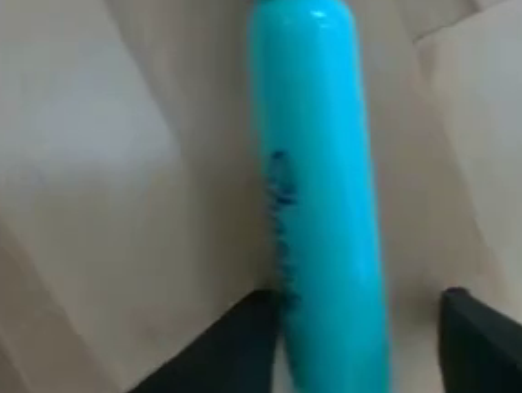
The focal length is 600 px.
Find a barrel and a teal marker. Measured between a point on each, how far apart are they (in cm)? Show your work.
Barrel: at (298, 326), depth ≈ 9.5 cm
Teal marker: at (316, 244), depth ≈ 9.1 cm
Offset in the image plane ≈ 1.4 cm
Depth offset = 9.5 - 9.1 = 0.4 cm
Straight-line distance = sqrt(offset in the image plane^2 + depth offset^2) = sqrt(1.4^2 + 0.4^2) = 1.5 cm
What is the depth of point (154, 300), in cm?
10.6
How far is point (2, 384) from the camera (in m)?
0.11
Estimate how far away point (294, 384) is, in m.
0.10
